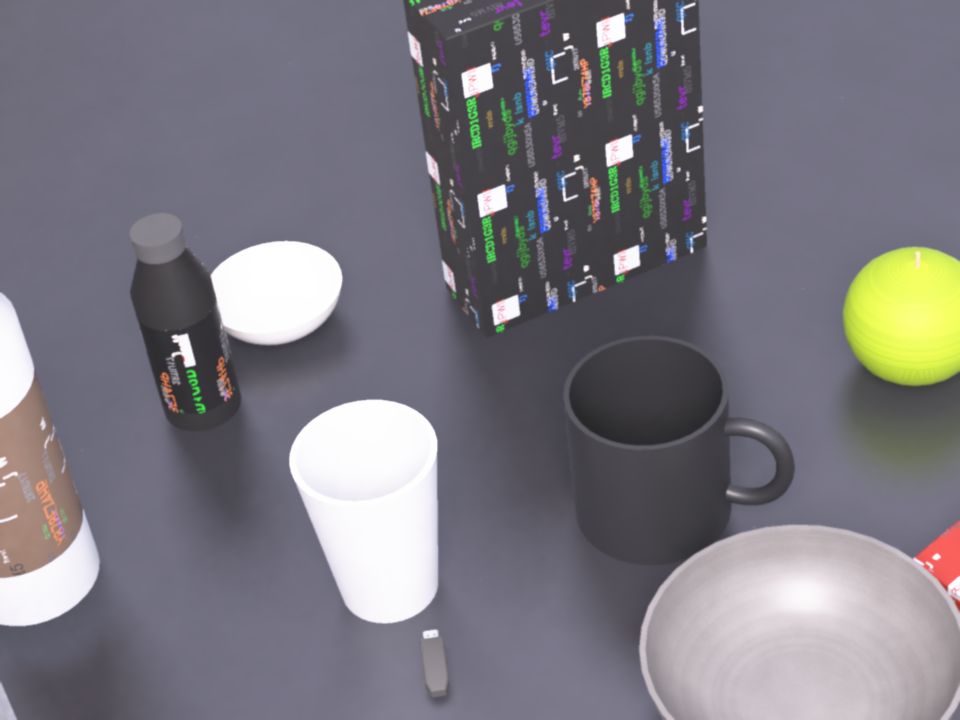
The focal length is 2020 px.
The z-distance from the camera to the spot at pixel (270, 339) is 49.4 inches.
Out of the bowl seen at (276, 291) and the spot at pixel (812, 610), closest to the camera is the spot at pixel (812, 610).
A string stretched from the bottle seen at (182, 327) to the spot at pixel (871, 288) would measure 15.7 inches.
